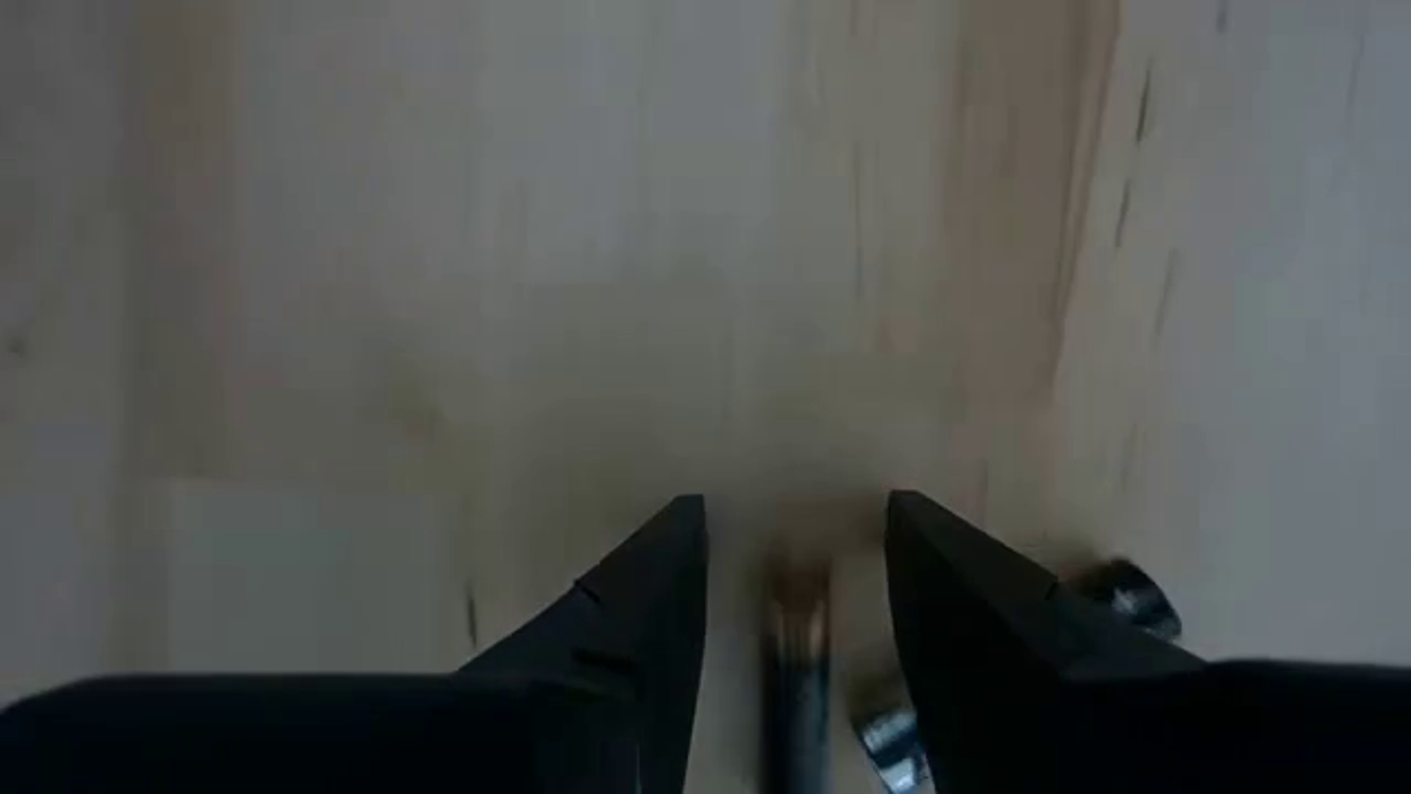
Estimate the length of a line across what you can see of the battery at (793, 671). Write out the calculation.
Actual size: about 1.1 cm
Edges: (762, 671), (830, 672)
Size in pixels = sqrt((830 - 762)^2 + (672 - 671)^2) = 68 px
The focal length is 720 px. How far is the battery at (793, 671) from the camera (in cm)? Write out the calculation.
Distance from the camera = focal length * actual size / size in pixels = 720 * 1.1 / 68 = 11.6 cm
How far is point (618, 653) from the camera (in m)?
0.06
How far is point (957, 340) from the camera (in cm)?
10.9
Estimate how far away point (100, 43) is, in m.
0.10
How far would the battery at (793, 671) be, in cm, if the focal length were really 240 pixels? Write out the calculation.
Distance from the camera = focal length * actual size / size in pixels = 240 * 1.1 / 68 = 3.9 cm
